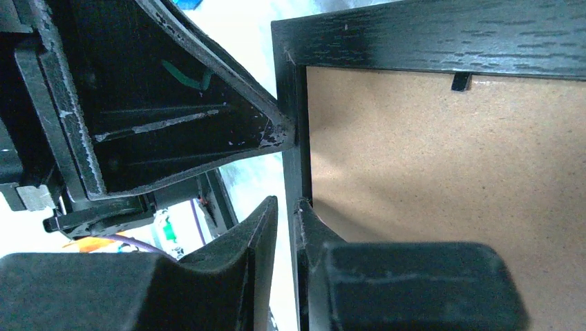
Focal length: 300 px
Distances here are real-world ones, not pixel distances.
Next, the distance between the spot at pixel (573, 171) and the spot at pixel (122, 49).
Looks like 12.3 centimeters.
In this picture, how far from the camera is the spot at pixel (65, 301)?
Roughly 3.0 centimeters from the viewpoint.
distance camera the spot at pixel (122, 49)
Somewhere near 9.1 centimeters.
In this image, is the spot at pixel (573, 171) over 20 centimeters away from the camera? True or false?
False.
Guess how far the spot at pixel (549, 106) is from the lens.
6.5 centimeters from the camera.
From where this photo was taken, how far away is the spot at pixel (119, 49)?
About 9.1 centimeters.
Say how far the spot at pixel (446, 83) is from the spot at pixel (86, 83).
Somewhere around 10.3 centimeters.
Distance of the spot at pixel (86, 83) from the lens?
8.8 centimeters or so.
